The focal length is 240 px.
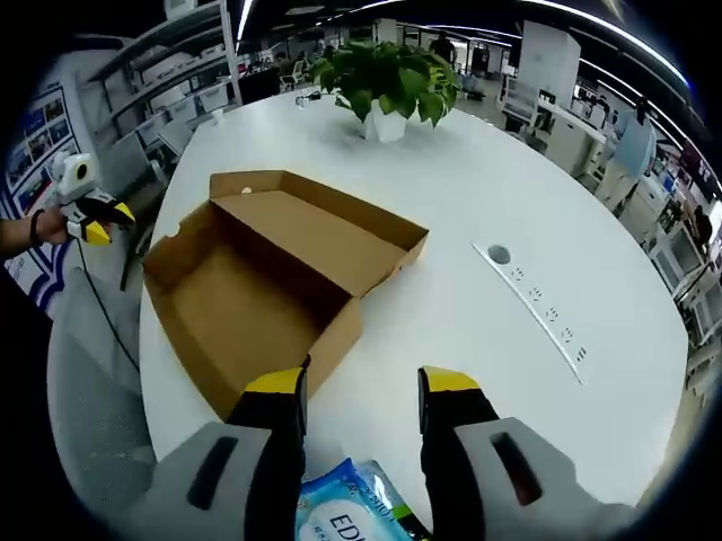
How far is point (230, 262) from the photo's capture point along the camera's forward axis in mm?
339

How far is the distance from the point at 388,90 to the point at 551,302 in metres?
0.519

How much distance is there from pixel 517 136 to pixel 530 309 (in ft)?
10.894

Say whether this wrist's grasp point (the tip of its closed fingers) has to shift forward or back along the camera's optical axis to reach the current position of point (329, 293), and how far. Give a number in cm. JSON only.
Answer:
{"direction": "forward", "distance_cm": 10.4}

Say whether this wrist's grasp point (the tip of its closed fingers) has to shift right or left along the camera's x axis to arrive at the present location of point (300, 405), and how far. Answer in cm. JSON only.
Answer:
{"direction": "left", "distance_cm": 3.5}

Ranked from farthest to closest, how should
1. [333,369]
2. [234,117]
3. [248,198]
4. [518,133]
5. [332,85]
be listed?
1. [518,133]
2. [234,117]
3. [332,85]
4. [248,198]
5. [333,369]

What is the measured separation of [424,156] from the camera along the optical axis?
1.716 ft

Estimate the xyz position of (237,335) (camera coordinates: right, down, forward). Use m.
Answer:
(-0.157, 0.087, 0.263)

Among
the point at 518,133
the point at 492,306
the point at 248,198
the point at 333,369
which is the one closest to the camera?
the point at 333,369

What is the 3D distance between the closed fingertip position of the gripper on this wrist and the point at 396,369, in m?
0.130

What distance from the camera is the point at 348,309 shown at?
188mm

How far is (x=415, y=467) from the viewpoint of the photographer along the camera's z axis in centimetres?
17.2

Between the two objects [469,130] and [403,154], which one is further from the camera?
[469,130]

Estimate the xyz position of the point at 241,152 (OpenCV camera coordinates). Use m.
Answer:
(-0.376, -0.359, 0.618)

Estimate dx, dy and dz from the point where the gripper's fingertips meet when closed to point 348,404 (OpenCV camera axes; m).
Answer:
(-0.026, 0.089, 0.093)

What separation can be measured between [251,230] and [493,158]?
0.617 metres

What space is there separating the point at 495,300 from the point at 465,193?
0.789ft

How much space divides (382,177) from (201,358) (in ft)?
1.460

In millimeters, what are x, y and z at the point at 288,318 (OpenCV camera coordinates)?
(-91, 64, 280)

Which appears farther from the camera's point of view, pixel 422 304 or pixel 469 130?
pixel 469 130

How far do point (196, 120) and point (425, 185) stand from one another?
7.261 ft

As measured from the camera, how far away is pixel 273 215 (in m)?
0.304

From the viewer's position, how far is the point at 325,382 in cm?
23.5

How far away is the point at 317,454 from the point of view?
7.27 inches

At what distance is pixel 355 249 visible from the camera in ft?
0.919

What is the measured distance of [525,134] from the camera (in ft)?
7.291

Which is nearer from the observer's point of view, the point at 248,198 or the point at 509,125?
the point at 248,198
